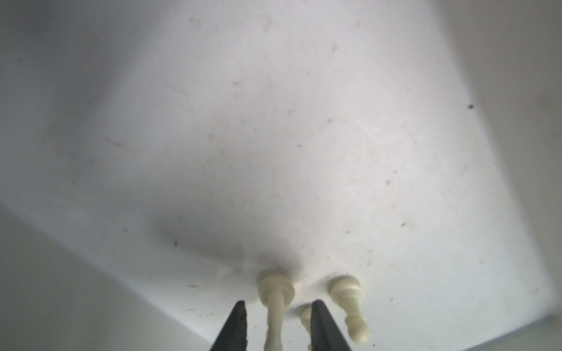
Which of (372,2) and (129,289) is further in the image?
(129,289)

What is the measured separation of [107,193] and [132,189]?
0.012 m

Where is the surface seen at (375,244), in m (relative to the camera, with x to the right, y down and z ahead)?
(0.042, 0.029, 0.101)

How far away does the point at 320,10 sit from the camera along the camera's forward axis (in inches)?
2.65

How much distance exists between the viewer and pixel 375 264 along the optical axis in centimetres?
10.6

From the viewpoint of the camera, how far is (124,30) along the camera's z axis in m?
0.070

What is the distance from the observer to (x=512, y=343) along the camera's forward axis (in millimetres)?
129

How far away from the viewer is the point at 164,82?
0.075 metres

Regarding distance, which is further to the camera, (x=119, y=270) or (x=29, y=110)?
(x=119, y=270)

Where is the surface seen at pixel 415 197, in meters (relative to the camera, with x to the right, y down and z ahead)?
(0.054, 0.009, 0.092)

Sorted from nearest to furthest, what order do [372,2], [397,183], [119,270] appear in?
[372,2], [397,183], [119,270]

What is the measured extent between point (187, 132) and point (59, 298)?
92 mm

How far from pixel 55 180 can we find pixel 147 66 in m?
0.062

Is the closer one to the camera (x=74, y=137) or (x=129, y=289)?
(x=74, y=137)

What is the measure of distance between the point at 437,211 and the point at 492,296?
0.066m

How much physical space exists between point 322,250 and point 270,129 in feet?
0.186

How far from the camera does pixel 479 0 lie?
6.7cm

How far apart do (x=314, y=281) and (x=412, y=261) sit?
0.046 m

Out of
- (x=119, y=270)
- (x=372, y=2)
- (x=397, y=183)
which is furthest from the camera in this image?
(x=119, y=270)

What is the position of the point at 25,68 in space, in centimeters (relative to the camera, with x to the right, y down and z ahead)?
(-8.3, -3.2, 7.4)

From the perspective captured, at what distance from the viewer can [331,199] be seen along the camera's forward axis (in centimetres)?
9.2

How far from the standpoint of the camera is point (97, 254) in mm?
107

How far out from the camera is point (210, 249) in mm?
105
